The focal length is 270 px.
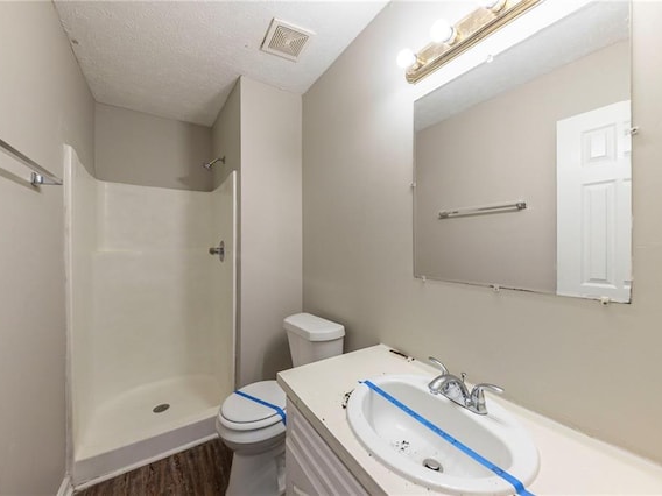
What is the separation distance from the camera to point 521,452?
0.61 metres

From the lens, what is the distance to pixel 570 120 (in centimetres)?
71

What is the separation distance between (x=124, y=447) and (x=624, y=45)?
2458mm

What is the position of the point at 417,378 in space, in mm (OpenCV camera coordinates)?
(282, 432, 908)

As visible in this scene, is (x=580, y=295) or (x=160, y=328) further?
(x=160, y=328)

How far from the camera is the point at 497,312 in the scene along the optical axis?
0.84 metres

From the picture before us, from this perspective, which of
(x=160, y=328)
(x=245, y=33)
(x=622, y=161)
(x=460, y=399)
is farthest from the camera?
(x=160, y=328)

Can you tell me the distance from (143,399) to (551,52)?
2.82m

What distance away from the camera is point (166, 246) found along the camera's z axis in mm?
2215

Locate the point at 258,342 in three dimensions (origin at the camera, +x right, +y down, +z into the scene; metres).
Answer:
(-0.47, 0.60, 1.70)

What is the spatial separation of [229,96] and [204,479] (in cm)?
233

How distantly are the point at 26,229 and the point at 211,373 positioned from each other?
1.72 m

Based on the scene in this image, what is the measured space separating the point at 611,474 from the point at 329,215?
4.37 feet

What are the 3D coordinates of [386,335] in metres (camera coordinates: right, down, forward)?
(0.24, 0.39, 1.22)

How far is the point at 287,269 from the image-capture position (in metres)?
1.80

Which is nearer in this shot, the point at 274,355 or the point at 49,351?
the point at 49,351

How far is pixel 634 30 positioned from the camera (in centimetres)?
62

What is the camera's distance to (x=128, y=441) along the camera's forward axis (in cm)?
144

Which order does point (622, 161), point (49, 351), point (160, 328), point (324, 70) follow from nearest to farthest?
point (622, 161) < point (49, 351) < point (324, 70) < point (160, 328)

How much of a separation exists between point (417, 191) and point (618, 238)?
0.58m

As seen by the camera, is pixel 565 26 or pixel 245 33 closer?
pixel 565 26

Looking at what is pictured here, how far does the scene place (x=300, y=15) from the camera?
1.24 m

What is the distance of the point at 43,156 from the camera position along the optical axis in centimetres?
104
